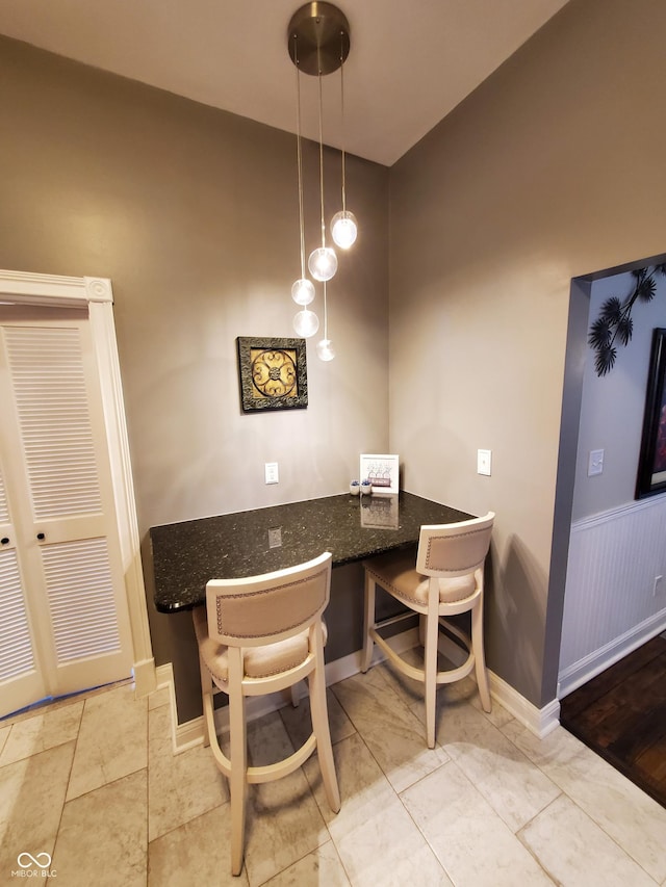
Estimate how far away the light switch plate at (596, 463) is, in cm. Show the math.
Opposite edges: (597, 449), (594, 476)
Real size: about 13.9 cm
Size in pixels = sqrt((597 - 594)^2 + (476 - 449)^2) = 27 px
Focal length: about 340 px
Distance from the camera = focal length * real size / size in pixels = 340 * 13.9 / 27 = 175.0 cm
